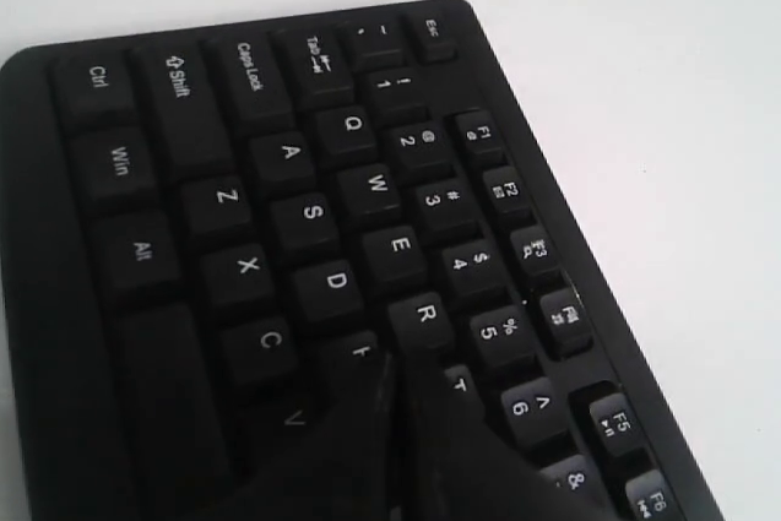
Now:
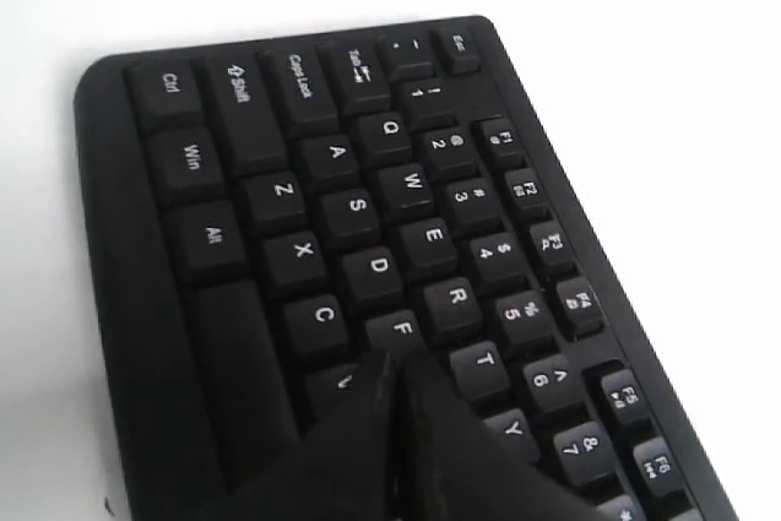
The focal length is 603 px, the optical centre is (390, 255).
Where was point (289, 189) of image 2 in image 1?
[234, 195]
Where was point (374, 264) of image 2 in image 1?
[331, 279]
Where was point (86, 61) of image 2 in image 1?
[5, 54]
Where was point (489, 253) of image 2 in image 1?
[464, 263]
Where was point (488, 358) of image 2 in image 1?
[460, 385]
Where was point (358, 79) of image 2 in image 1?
[317, 69]
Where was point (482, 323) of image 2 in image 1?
[454, 344]
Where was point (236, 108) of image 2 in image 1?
[174, 104]
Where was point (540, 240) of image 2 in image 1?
[521, 248]
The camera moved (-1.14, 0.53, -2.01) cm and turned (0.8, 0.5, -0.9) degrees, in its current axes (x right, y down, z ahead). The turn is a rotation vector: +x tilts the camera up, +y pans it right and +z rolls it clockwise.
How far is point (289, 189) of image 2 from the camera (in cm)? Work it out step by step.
In image 1: (234, 195)
Lens distortion: small
Without the rotation = (234, 195) rotated by (-0.8, -0.5, 0.9) degrees = (229, 201)
Parallax in x = 229 - 289 = -60 px
Pixels from centre = 229 - 390 = -161 px
Depth = (focal length * move right - pixels from centre * move ahead) / parallax = (603 * (-1.14) - (-161) * (-2.01)) / (-60) = (-687.42 - 323.61) / (-60) = -1011.03 / (-60) = 16.9 cm
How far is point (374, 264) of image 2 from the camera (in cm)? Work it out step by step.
In image 1: (331, 279)
Lens distortion: small
Without the rotation = (331, 279) rotated by (-0.8, -0.5, 0.9) degrees = (325, 286)
Parallax in x = 325 - 374 = -49 px
Pixels from centre = 325 - 390 = -65 px
Depth = (focal length * move right - pixels from centre * move ahead) / parallax = (603 * (-1.14) - (-65) * (-2.01)) / (-49) = (-687.42 - 130.65) / (-49) = -818.07 / (-49) = 16.7 cm
